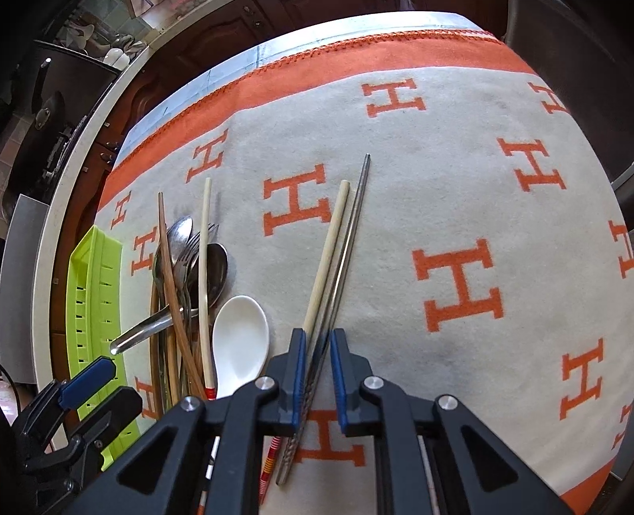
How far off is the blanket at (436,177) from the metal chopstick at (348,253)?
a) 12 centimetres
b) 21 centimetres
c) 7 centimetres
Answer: c
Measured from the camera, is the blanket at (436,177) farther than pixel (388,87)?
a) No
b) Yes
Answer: a
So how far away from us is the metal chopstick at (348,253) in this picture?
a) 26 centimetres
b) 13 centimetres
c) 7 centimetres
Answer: b
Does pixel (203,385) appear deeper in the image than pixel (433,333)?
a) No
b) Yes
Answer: b
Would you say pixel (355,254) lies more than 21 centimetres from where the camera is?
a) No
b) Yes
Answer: a
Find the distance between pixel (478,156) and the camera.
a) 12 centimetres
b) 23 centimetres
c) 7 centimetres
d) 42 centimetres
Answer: a
